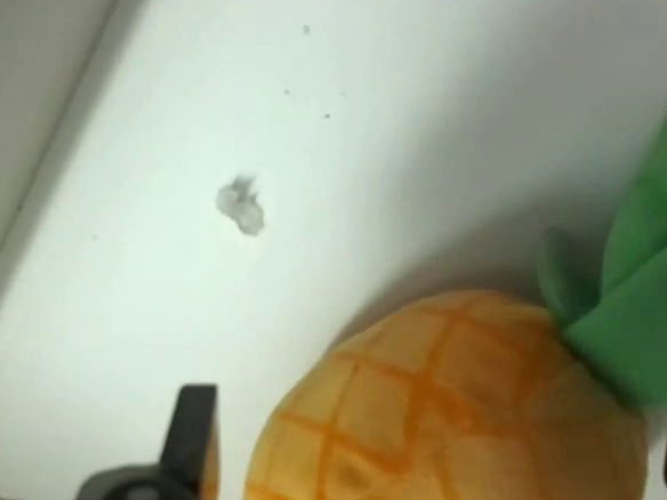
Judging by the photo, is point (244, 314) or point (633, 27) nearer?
point (633, 27)

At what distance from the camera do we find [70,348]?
265mm

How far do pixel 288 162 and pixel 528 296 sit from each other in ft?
0.24

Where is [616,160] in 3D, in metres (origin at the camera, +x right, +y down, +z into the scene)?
(0.070, -0.022, 0.217)

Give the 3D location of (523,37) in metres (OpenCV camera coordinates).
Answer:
(0.046, -0.052, 0.213)

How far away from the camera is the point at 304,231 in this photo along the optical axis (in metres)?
0.24

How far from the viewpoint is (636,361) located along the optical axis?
188mm

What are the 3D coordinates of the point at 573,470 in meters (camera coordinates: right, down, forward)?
(0.050, 0.046, 0.176)

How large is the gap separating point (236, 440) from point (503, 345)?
109 millimetres

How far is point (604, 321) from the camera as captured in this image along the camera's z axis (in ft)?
0.62

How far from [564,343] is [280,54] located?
0.10 metres

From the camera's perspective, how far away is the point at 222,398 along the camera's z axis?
0.26 m

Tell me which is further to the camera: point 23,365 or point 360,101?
point 23,365

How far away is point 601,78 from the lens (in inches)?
8.37

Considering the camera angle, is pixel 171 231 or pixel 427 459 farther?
pixel 171 231

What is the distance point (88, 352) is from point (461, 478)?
0.470 feet

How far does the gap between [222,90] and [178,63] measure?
1.4 cm

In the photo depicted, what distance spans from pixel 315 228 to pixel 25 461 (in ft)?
0.46

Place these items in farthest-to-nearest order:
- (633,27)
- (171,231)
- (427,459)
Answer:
(171,231)
(633,27)
(427,459)

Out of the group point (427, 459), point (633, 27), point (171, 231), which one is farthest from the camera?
point (171, 231)

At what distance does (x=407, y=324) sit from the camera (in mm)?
200

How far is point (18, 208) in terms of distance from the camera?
25.2 cm

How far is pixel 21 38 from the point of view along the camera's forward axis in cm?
19.1
